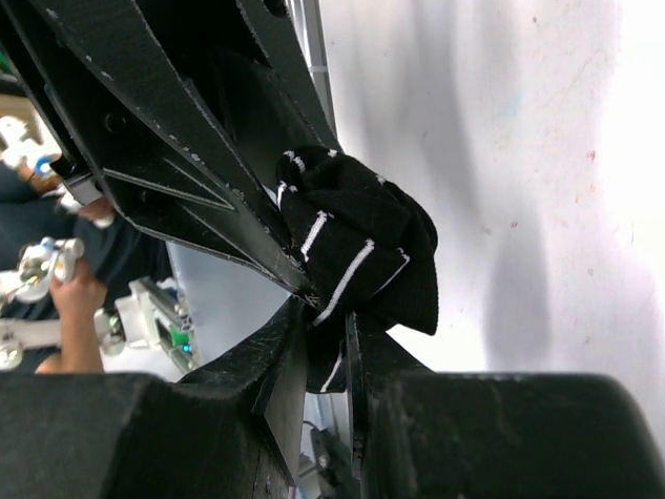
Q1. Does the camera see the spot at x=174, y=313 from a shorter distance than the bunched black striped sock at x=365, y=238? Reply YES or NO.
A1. NO

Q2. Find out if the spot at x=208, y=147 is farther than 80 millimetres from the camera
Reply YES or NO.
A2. YES

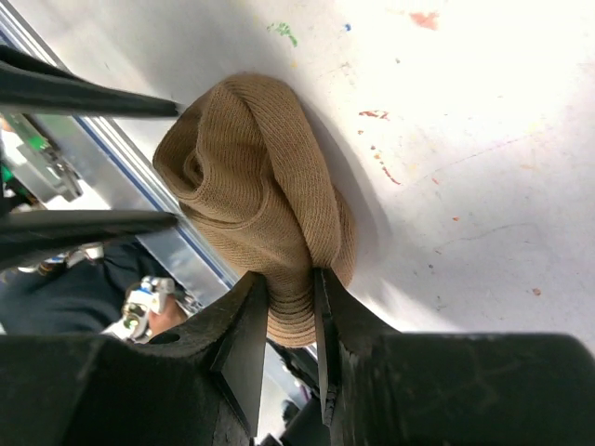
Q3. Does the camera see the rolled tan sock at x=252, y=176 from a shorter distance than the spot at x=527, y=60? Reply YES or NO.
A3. NO

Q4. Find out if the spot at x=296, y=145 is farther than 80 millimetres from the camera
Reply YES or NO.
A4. YES

